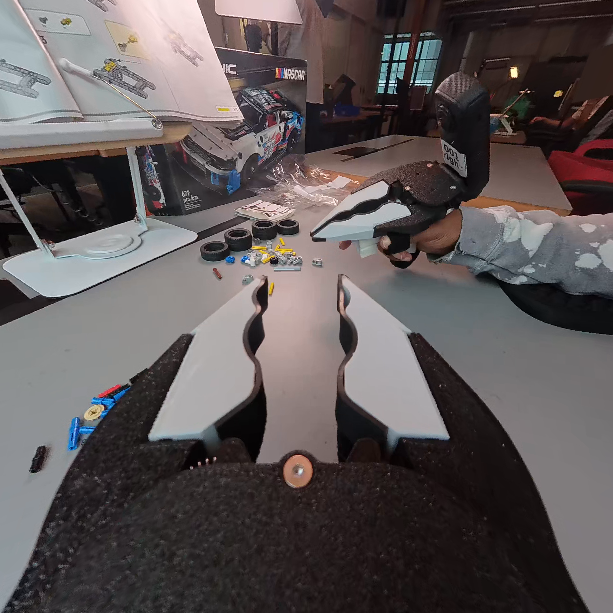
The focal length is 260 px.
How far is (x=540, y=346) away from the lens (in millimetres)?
270

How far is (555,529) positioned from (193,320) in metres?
0.328

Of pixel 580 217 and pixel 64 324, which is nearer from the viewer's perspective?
pixel 64 324

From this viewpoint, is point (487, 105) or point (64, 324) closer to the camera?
point (487, 105)

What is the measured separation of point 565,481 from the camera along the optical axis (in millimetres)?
174

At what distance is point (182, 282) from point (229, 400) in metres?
0.318

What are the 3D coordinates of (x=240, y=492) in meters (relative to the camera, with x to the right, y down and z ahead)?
(-0.012, 0.035, 0.049)

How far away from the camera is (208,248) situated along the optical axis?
40.8 cm

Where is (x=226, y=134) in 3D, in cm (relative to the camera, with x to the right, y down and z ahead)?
(-16.3, -35.1, 52.3)

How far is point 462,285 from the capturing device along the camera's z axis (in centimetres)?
35.5

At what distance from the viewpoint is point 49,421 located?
0.643ft

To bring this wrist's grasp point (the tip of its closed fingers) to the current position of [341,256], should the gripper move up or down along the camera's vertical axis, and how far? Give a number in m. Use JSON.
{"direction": "up", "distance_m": 0.066}

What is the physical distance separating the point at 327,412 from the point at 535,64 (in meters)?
6.591

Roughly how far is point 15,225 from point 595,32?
24.477ft

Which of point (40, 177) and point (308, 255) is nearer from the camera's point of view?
point (308, 255)

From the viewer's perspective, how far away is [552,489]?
6.67 inches

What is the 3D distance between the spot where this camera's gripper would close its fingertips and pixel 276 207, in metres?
0.458

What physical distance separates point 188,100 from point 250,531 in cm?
50.5

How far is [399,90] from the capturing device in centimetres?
273.5

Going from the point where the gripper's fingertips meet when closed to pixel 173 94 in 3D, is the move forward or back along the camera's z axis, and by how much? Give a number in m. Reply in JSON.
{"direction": "forward", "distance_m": 0.206}

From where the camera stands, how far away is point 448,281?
363mm

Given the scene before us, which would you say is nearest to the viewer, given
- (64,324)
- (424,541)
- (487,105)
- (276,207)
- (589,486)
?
(424,541)

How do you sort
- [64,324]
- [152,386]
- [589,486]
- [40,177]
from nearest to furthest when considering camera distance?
[152,386], [589,486], [64,324], [40,177]

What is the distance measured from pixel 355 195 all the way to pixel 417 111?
508.8 centimetres

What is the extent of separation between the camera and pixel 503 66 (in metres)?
4.282

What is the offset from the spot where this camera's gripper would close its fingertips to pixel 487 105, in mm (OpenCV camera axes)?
(142, -143, 49)

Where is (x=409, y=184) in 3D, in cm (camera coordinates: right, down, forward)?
(11.0, -13.0, 27.4)
